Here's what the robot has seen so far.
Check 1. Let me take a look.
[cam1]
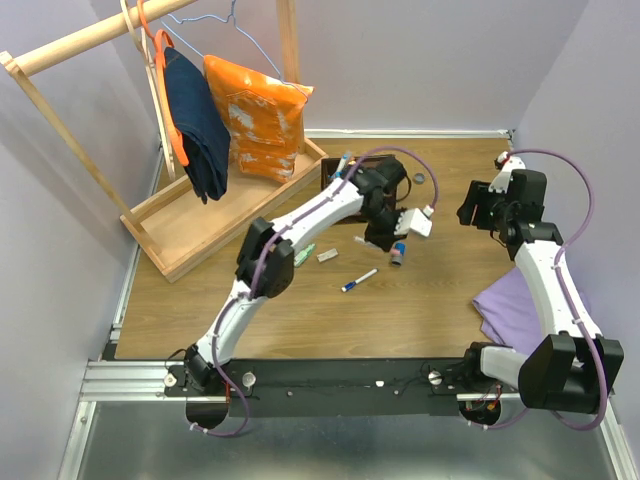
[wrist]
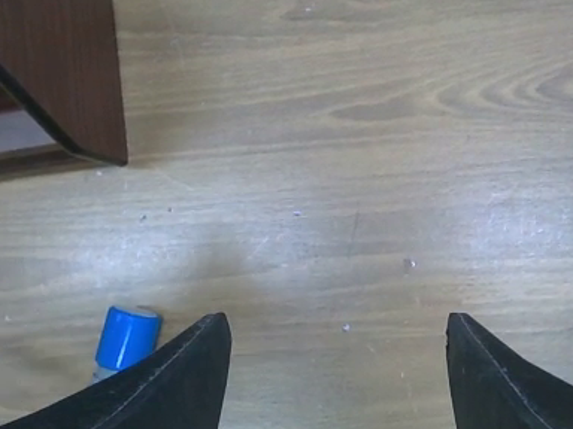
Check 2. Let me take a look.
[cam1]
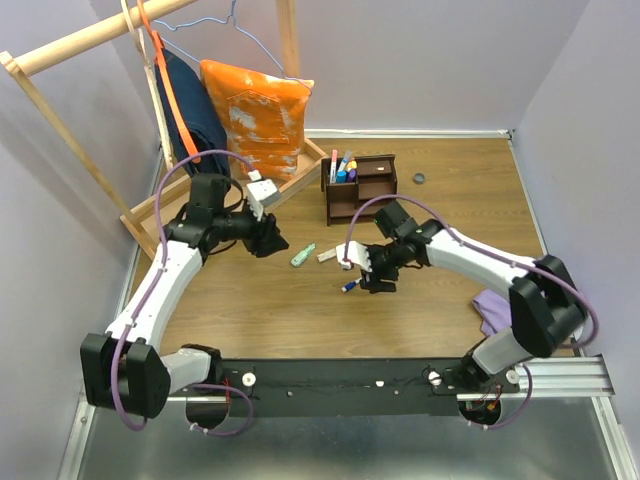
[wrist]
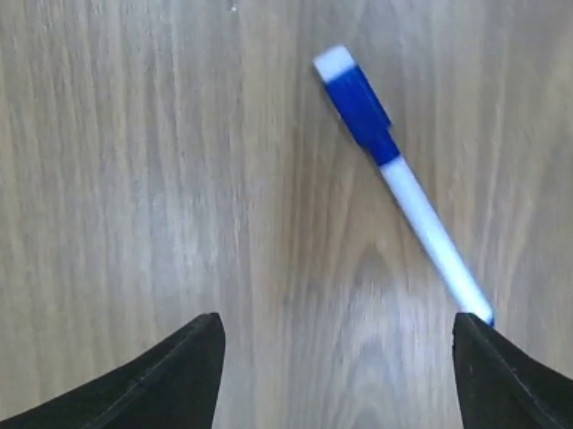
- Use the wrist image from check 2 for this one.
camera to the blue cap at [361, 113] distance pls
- 18.9 cm
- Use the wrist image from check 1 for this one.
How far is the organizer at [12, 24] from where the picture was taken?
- 27.6 cm
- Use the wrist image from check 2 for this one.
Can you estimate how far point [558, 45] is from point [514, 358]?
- 13.1 cm
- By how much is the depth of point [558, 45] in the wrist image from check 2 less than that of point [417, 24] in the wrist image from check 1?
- 12.8 cm
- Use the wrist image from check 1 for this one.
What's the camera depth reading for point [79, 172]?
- 36.3 cm
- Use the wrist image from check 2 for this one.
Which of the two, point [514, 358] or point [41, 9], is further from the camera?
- point [41, 9]
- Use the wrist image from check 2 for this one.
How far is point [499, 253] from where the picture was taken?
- 20.4 cm
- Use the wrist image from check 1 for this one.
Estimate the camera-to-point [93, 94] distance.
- 33.1 cm
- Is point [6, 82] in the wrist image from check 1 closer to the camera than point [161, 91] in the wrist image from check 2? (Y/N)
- N
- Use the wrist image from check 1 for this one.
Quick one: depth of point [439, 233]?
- 30.3 cm
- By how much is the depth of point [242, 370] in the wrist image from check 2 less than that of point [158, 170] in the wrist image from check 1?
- 13.1 cm
